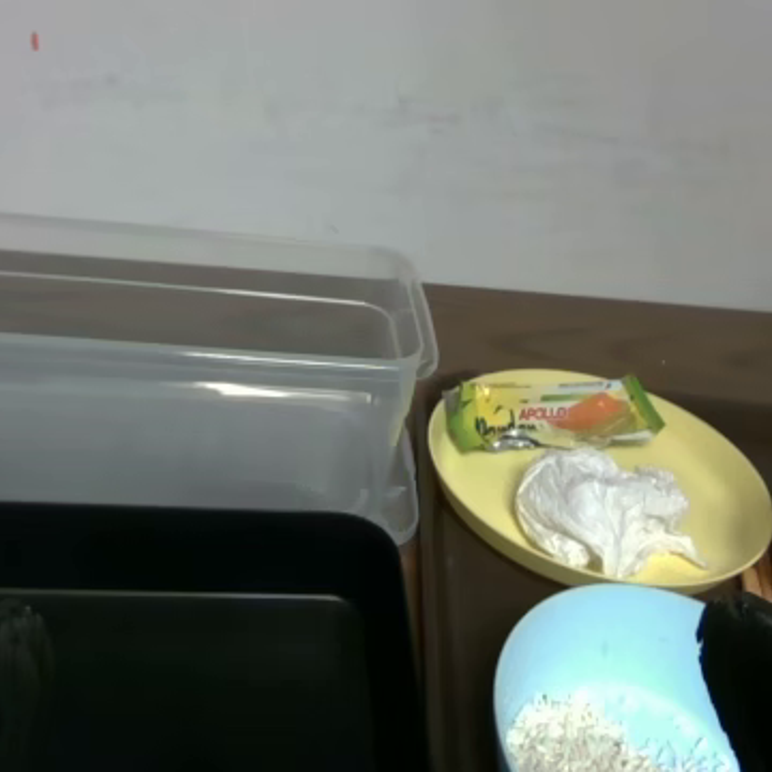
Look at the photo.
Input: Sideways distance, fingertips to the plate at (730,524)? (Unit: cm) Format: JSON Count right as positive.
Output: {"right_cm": 19.5}
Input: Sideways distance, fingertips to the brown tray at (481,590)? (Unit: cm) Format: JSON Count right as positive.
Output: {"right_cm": 5.2}
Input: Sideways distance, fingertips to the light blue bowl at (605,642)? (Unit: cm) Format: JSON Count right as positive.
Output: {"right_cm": 9.7}
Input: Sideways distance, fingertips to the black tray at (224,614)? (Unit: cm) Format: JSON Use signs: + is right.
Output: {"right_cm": -6.2}
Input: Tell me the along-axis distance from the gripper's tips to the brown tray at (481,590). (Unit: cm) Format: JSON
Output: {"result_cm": 17.8}
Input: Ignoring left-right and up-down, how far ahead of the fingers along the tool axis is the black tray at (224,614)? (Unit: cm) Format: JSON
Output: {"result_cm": 15.2}
